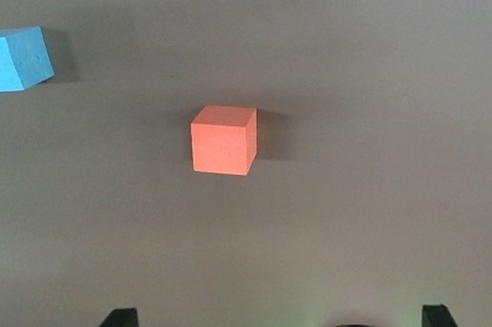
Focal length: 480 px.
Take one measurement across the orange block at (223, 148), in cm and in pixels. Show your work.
True size ~ 7.9 cm
Endpoints: (223, 107), (223, 172)
Size in pixels = 172 - 107 = 65 px
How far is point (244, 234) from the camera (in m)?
0.66
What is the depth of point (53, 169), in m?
0.64
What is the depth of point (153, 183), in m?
0.64
